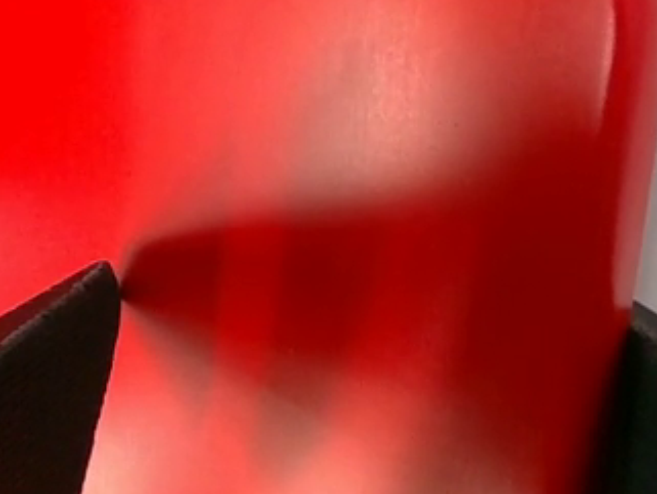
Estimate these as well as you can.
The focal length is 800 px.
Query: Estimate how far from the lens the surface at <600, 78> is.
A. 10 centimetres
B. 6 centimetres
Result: A. 10 centimetres
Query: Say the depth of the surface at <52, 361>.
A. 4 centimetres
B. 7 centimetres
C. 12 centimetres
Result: C. 12 centimetres
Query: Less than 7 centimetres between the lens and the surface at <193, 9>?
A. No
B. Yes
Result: A. No
